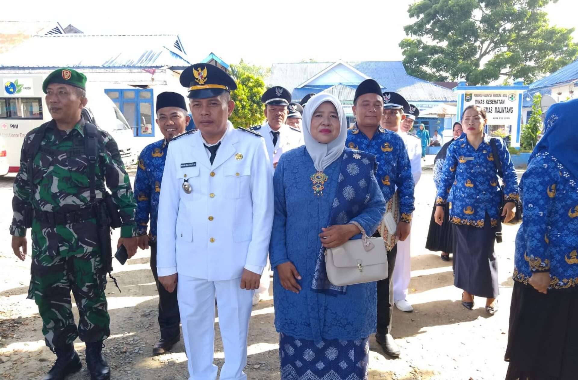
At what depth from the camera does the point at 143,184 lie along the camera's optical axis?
327 centimetres

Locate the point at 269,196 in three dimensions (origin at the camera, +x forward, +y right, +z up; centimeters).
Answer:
(241, -12, -4)

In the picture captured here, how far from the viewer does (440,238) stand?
537 cm

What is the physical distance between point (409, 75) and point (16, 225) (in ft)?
101

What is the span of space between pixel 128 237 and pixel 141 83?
17377mm

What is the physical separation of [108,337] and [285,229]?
179cm

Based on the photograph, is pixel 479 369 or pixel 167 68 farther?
pixel 167 68

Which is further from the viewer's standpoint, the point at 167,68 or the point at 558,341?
the point at 167,68

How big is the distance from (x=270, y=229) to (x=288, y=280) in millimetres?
330

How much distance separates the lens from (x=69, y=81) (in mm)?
2662

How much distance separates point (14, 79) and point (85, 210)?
458 inches

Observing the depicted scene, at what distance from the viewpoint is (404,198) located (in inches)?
126

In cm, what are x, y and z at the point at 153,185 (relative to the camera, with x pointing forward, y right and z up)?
(324, -109, 4)

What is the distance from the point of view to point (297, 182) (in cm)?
228

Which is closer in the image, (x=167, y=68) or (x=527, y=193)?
(x=527, y=193)

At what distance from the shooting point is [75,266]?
273 cm

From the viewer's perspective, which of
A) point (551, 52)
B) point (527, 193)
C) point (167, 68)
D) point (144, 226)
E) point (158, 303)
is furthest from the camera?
point (551, 52)

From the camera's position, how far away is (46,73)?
12875 mm

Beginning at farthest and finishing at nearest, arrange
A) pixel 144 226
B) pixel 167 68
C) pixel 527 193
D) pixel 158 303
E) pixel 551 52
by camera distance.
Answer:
pixel 551 52 > pixel 167 68 > pixel 158 303 > pixel 144 226 > pixel 527 193

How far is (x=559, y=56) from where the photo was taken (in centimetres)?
3116

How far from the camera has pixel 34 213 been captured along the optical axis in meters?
2.75

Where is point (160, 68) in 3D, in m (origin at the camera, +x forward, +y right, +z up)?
(18.92, -6.07, 5.74)

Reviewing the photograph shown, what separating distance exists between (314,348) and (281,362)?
25cm
